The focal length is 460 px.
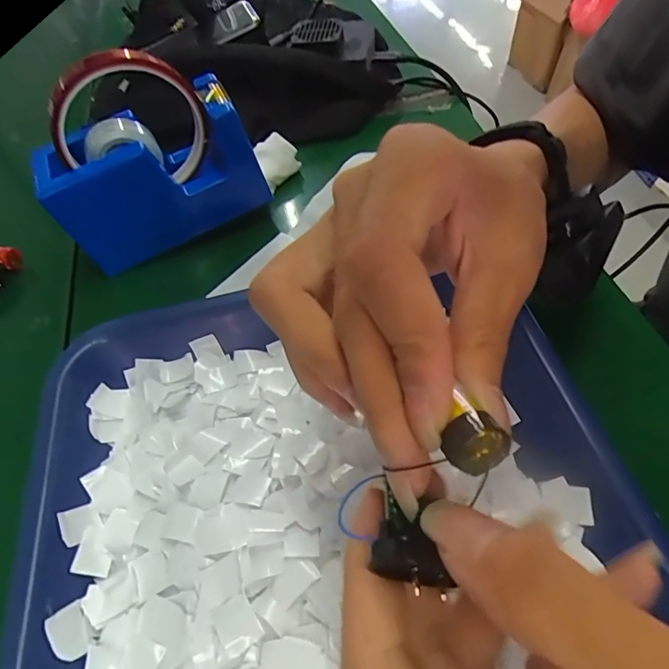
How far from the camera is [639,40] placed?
264mm

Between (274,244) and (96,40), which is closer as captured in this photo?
(274,244)

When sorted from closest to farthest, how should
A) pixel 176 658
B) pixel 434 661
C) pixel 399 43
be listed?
pixel 434 661, pixel 176 658, pixel 399 43

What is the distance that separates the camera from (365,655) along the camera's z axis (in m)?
0.103

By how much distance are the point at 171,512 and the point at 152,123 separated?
316mm

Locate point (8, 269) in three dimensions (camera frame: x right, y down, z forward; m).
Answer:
(-0.236, -0.047, 0.332)

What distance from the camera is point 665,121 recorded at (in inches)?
10.07

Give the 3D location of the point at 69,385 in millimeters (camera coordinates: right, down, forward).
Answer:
(-138, 26, 238)

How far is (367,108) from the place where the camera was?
0.418 m

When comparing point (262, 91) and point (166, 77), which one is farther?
point (262, 91)

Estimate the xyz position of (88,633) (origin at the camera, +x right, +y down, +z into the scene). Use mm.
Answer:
(-98, 120, 183)

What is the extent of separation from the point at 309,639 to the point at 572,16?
2087mm

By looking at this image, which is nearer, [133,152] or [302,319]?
[302,319]

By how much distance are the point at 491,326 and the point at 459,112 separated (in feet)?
1.184

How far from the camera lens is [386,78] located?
42.3 cm

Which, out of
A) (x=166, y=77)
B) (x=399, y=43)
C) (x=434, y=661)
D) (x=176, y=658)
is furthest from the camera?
(x=399, y=43)

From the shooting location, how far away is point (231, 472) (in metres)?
0.221

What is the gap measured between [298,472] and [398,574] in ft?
0.353

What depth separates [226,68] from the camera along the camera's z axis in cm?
36.8

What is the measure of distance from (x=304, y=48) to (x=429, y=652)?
16.69 inches

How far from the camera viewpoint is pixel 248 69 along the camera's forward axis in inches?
14.88

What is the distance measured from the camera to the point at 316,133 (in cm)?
40.6

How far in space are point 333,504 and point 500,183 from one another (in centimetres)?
14.7
